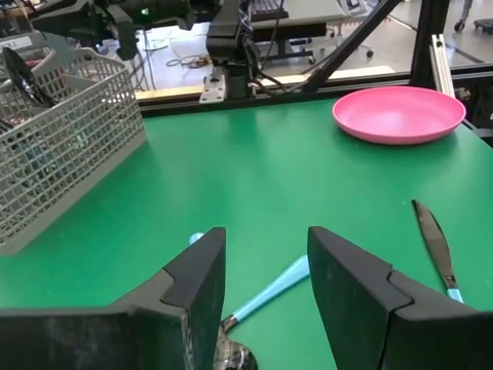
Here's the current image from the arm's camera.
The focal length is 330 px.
**Question:** For this image, determine the depth of the light blue handle at column 262, row 298.
**Answer:** about 0.302 m

**Question:** How far above or below the gripper's pointing line is the light blue handle at column 262, row 298 in the wrist camera image?
**Answer:** down 0.142 m

